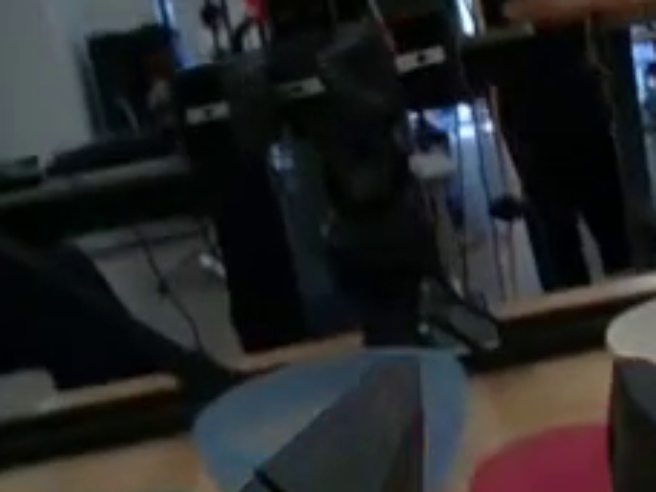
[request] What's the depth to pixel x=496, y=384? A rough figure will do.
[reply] 73 cm
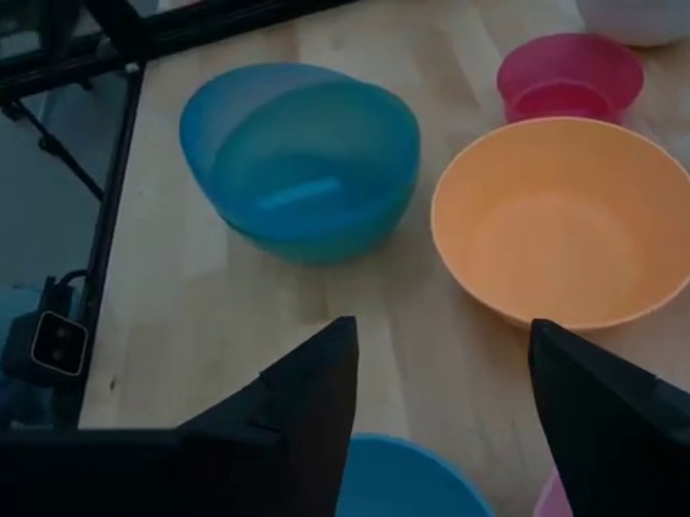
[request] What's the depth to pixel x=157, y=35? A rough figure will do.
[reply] 65 cm
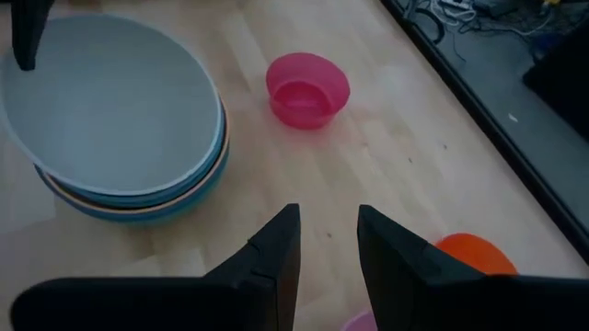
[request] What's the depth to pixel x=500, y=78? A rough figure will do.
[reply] 182 cm
